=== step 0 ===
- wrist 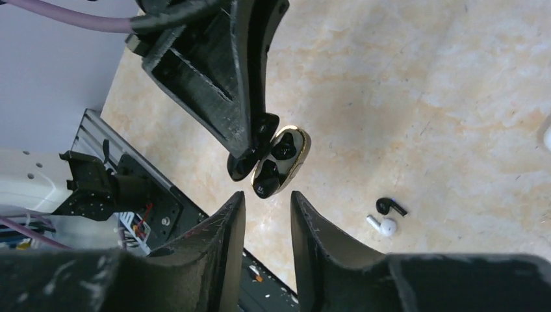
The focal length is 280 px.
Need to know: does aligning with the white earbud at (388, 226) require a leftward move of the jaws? No.
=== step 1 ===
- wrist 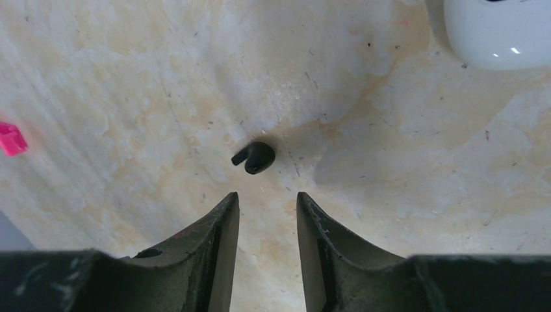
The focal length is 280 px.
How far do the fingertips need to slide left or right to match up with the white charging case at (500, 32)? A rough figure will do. Right 6 cm.
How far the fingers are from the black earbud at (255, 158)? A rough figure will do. Around 2 cm.
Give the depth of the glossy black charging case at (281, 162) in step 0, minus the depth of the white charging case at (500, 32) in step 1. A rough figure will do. 11 cm.
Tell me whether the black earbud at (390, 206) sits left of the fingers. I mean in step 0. No.
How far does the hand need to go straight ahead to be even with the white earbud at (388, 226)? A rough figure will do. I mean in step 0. Around 5 cm.
